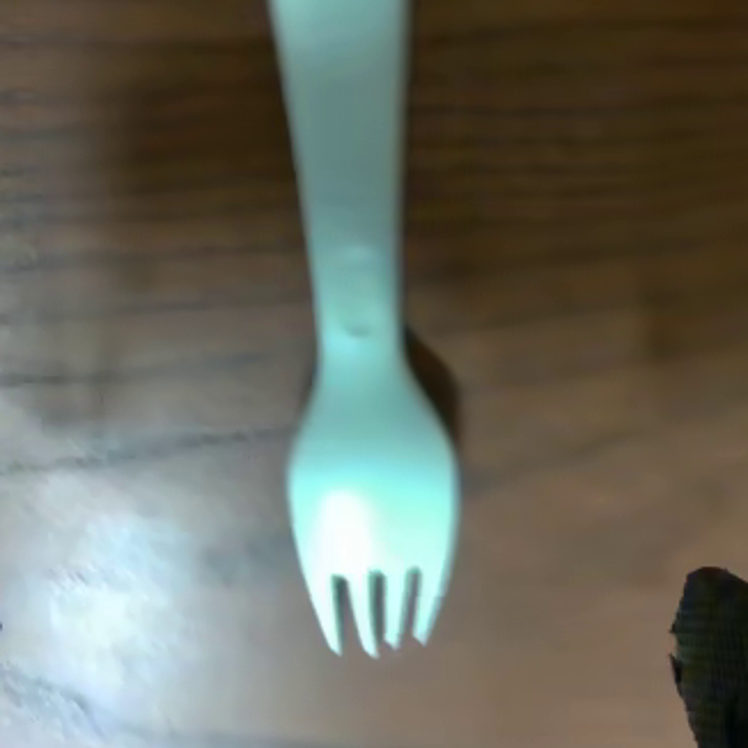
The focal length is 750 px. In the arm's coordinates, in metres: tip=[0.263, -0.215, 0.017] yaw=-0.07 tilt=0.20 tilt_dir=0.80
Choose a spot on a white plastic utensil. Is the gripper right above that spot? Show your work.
White plastic utensil: at (372, 460)
Going straight down, the gripper lands at: (307, 520)
Offset right in the picture ≈ 0.010 m
Offset up in the picture ≈ 0.010 m
Picture right, in the arm's axes = (cos(yaw), sin(yaw)) = (cos(-0.07), sin(-0.07)) = (0.998, -0.070)
Picture up, in the arm's axes = (-sin(yaw), cos(yaw)) = (0.070, 0.998)
Move = offset right * picture right + offset up * picture up = 0.010 * (0.998, -0.070) + 0.010 * (0.070, 0.998) = (0.011, 0.009) m
Target = tip + move = (0.263, -0.215) + (0.011, 0.009) = (0.274, -0.206) m
Distance to move = sqrt(0.011^2 + 0.009^2) = 0.014 m
Lined up (within 0.02 m)? 0.014 < 0.02, so yes
